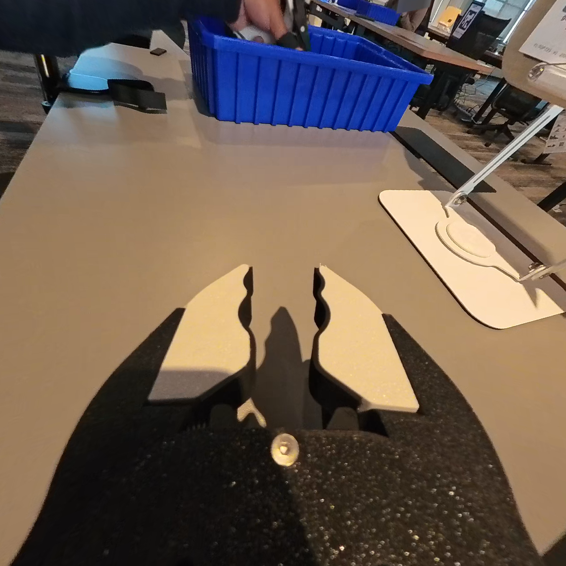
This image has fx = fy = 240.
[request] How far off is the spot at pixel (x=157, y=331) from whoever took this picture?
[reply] 8.3 cm, roughly.
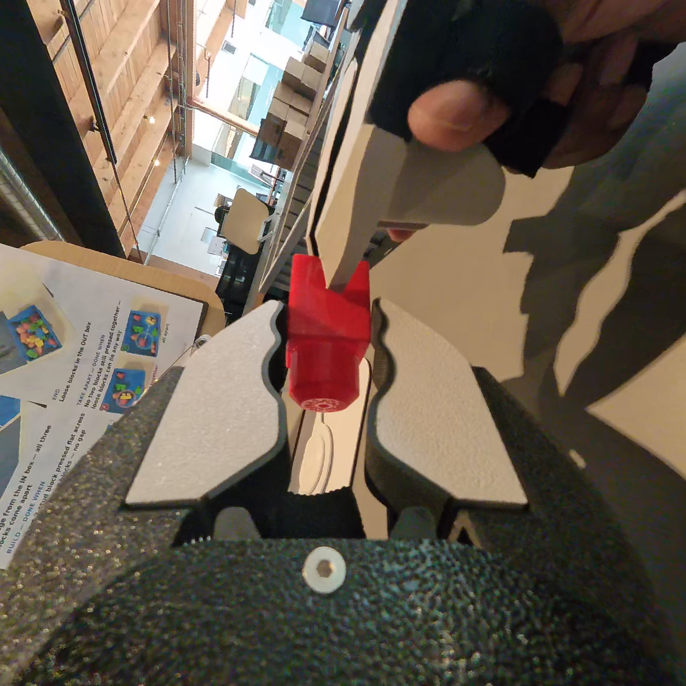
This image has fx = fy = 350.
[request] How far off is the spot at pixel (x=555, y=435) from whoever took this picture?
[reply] 15.7 cm, roughly.
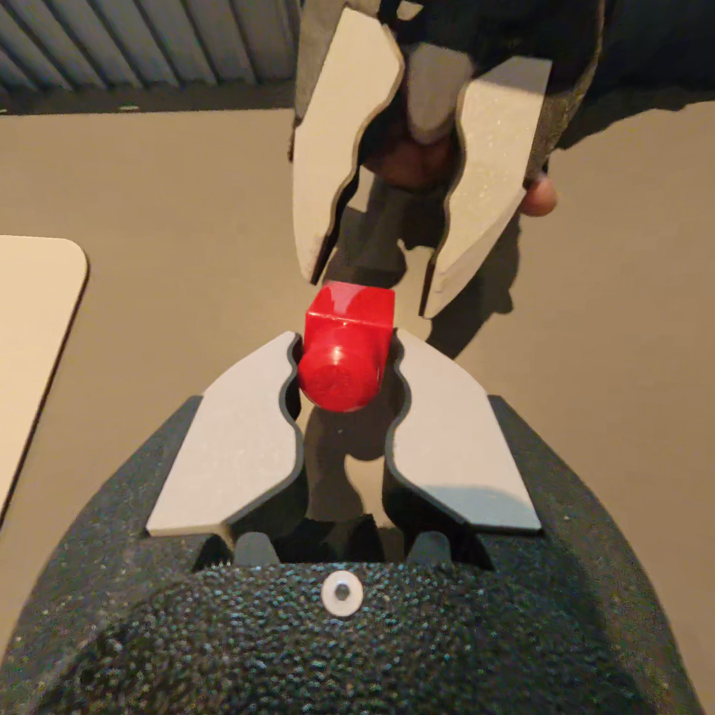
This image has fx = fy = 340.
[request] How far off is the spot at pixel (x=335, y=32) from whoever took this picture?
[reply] 12.2 cm, roughly.
